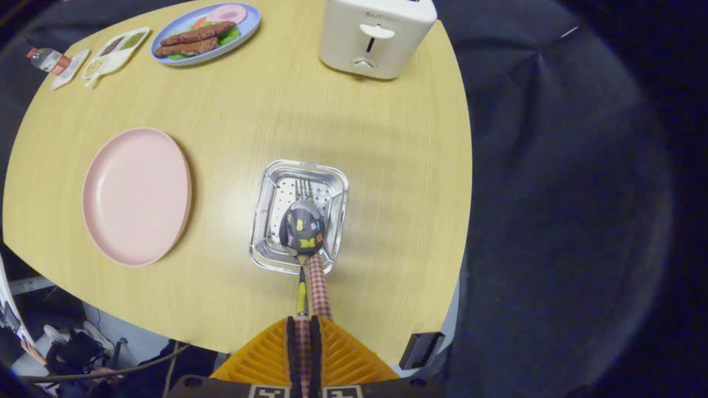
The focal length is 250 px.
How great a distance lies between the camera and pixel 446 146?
13.54 inches

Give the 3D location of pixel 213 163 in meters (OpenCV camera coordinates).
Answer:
(-0.176, -0.056, 0.273)

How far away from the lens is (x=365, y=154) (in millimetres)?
314

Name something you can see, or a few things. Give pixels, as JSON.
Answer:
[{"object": "spoon", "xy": [304, 229]}, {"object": "wire cutlery holder", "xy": [268, 199]}]

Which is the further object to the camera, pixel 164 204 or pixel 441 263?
pixel 441 263

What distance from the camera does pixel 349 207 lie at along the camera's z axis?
29.9 centimetres

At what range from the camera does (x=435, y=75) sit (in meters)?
0.361

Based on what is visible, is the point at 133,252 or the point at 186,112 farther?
the point at 186,112

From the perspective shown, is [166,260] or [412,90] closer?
[166,260]

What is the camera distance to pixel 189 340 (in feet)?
0.747

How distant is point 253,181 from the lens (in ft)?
0.921

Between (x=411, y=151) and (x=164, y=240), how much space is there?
0.357 metres

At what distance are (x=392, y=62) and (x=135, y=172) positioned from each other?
39.3cm

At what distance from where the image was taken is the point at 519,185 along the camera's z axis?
2.357 ft

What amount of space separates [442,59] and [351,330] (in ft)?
1.769

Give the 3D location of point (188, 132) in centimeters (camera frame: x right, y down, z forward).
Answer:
(-22.1, -11.3, 26.9)

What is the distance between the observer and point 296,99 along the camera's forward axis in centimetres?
30.7

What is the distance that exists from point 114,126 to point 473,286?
53.15 inches
